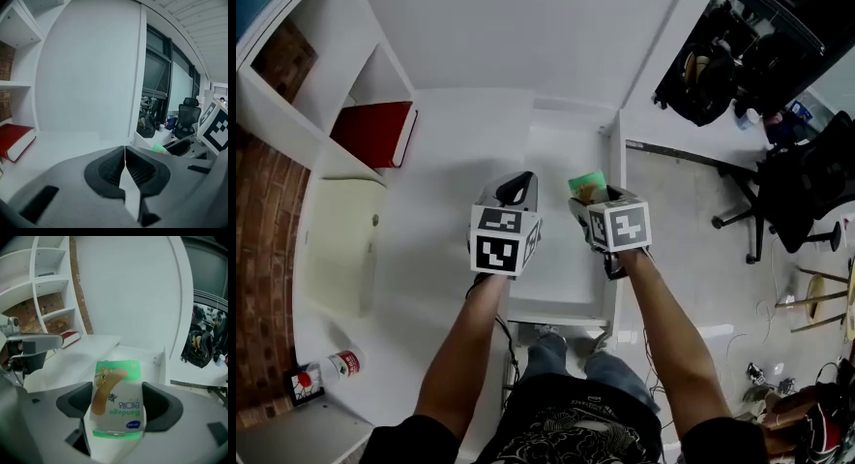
When the green box located at 160,148 and the spot at pixel 154,131 are compared by camera distance, the farther is the spot at pixel 154,131.
The distance between the lens and the spot at pixel 68,146 is 269 millimeters.
Going straight from the green box located at 160,148 to the spot at pixel 154,131 covers 945 millimeters.
Measured in 3D, the distance from the spot at pixel 170,132 to the spot at pixel 68,146 is 1594 millimeters.
The spot at pixel 81,73 sits 560 millimeters from the camera.
Measured from the camera, the spot at pixel 61,86 sits behind the spot at pixel 67,151 by 293 millimeters.
